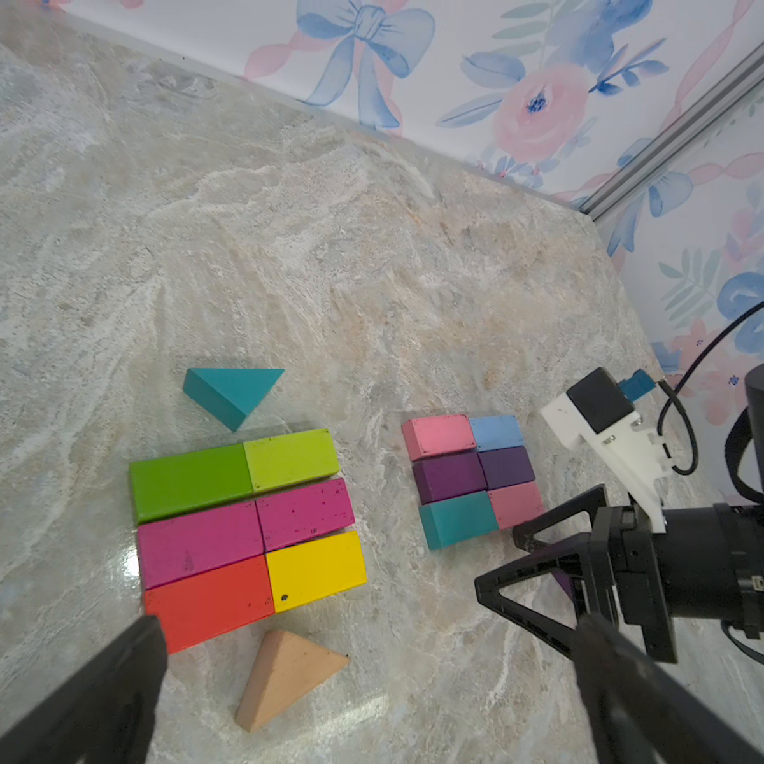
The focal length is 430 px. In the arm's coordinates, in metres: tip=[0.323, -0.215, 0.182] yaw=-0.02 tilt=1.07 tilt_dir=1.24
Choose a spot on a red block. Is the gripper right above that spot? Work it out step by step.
Red block: at (218, 600)
Where the gripper would land: (214, 642)
Offset right in the picture ≈ -0.004 m
Offset up in the picture ≈ 0.018 m
Picture right, in the arm's axes = (cos(yaw), sin(yaw)) = (cos(-0.02), sin(-0.02)) = (1.000, -0.020)
Picture up, in the arm's axes = (-sin(yaw), cos(yaw)) = (0.020, 1.000)
Move = offset right × picture right + offset up × picture up = -0.004 × (1.000, -0.020) + 0.018 × (0.020, 1.000) = (-0.004, 0.018) m
New position = tip + move = (0.323, -0.215) + (-0.004, 0.018) = (0.319, -0.197) m
Length of the move = √((-0.004)² + 0.018²) = 0.018 m
Lined up (within 0.02 m)? 0.018 < 0.02, so yes
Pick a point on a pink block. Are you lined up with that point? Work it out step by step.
Pink block: at (197, 542)
Where the gripper would land: (214, 642)
Offset right in the picture ≈ -0.019 m
Offset up in the picture ≈ 0.044 m
Picture right, in the arm's axes = (cos(yaw), sin(yaw)) = (cos(-0.02), sin(-0.02)) = (1.000, -0.020)
Picture up, in the arm's axes = (-sin(yaw), cos(yaw)) = (0.020, 1.000)
Move = offset right × picture right + offset up × picture up = -0.019 × (1.000, -0.020) + 0.044 × (0.020, 1.000) = (-0.018, 0.044) m
New position = tip + move = (0.323, -0.215) + (-0.018, 0.044) = (0.305, -0.171) m
Length of the move = √((-0.018)² + 0.044²) = 0.048 m
Lined up (within 0.02 m)? 0.048 ≥ 0.02, so no
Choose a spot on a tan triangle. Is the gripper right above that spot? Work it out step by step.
Tan triangle: at (294, 664)
Where the gripper would land: (214, 642)
Offset right in the picture ≈ 0.034 m
Offset up in the picture ≈ -0.009 m
Picture right, in the arm's axes = (cos(yaw), sin(yaw)) = (cos(-0.02), sin(-0.02)) = (1.000, -0.020)
Picture up, in the arm's axes = (-sin(yaw), cos(yaw)) = (0.020, 1.000)
Move = offset right × picture right + offset up × picture up = 0.034 × (1.000, -0.020) + (-0.009) × (0.020, 1.000) = (0.034, -0.010) m
New position = tip + move = (0.323, -0.215) + (0.034, -0.010) = (0.357, -0.225) m
Length of the move = √(0.034² + (-0.010)²) = 0.035 m
Lined up (within 0.02 m)? 0.035 ≥ 0.02, so no
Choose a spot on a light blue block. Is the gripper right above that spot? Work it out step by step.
Light blue block: at (498, 433)
Where the gripper would land: (214, 642)
Offset right in the picture ≈ 0.213 m
Offset up in the picture ≈ 0.149 m
Picture right, in the arm's axes = (cos(yaw), sin(yaw)) = (cos(-0.02), sin(-0.02)) = (1.000, -0.020)
Picture up, in the arm's axes = (-sin(yaw), cos(yaw)) = (0.020, 1.000)
Move = offset right × picture right + offset up × picture up = 0.213 × (1.000, -0.020) + 0.149 × (0.020, 1.000) = (0.216, 0.145) m
New position = tip + move = (0.323, -0.215) + (0.216, 0.145) = (0.539, -0.070) m
Length of the move = √(0.216² + 0.145²) = 0.260 m
Lined up (within 0.02 m)? 0.260 ≥ 0.02, so no
